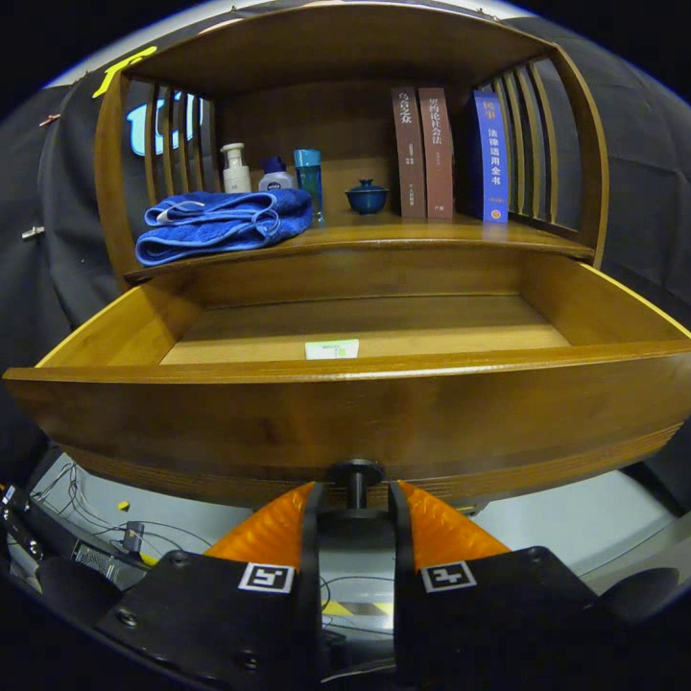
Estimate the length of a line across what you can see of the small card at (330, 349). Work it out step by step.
Physical span ~ 5.7 cm
Opposite edges: (305, 350), (358, 348)
Span in pixels = sqrt((358 - 305)**2 + (350 - 348)**2) = 53 px
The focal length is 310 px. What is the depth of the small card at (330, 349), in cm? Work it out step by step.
Distance = focal length * physical span / span in pixels = 310 * 5.7 / 53 = 33.3 cm
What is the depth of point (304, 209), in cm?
37.1
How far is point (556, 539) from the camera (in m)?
0.453
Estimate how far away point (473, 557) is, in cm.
7.2
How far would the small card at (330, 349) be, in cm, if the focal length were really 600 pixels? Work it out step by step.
Distance = focal length * physical span / span in pixels = 600 * 5.7 / 53 = 64.5 cm
